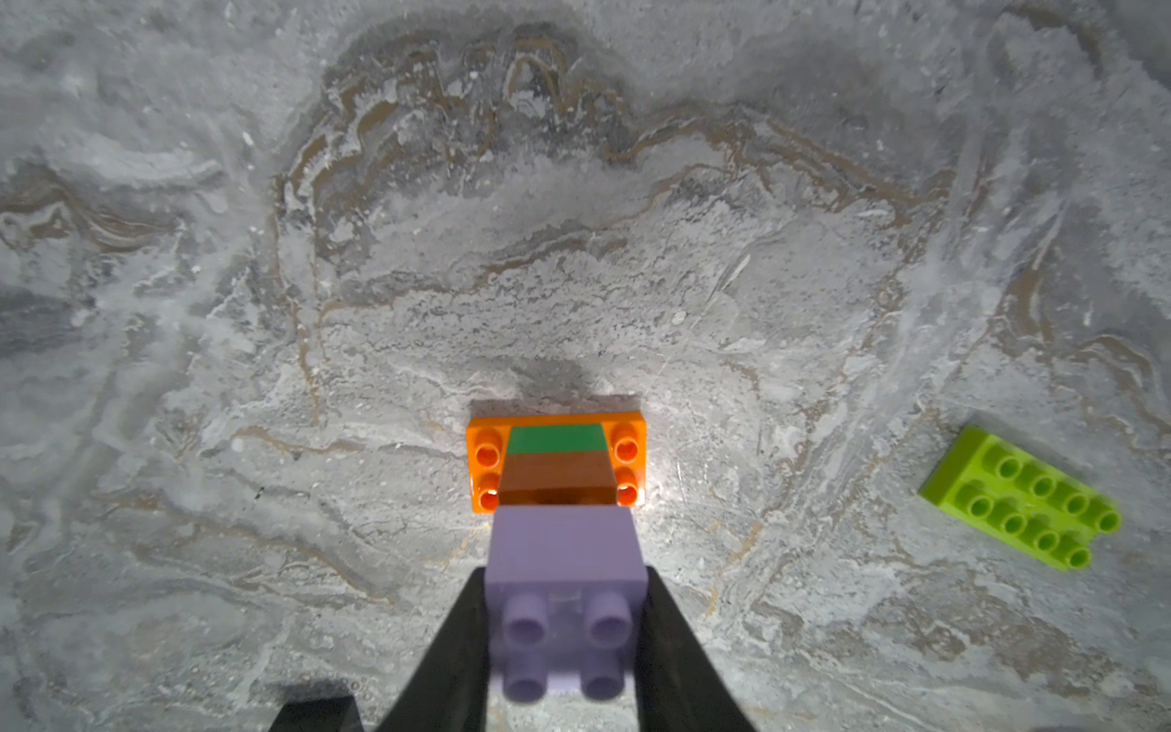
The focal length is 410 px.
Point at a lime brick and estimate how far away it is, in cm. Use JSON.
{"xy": [1019, 507], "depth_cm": 15.5}
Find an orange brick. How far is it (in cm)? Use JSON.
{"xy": [487, 457], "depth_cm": 14.3}
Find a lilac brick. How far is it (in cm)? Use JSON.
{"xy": [565, 552], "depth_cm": 8.2}
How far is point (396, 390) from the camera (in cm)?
14.8
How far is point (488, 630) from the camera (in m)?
0.079
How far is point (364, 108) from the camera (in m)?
0.129
